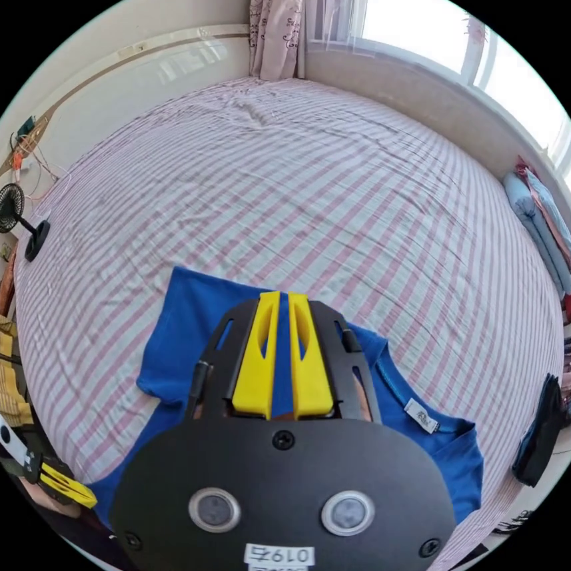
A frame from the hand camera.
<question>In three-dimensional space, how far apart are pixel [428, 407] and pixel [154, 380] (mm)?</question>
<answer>472 mm</answer>
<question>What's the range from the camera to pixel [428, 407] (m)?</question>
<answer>0.221 m</answer>
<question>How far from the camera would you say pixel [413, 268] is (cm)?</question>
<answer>33.5 cm</answer>
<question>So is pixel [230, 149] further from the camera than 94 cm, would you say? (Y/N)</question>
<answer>N</answer>
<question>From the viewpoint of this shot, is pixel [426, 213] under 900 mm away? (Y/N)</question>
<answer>Y</answer>
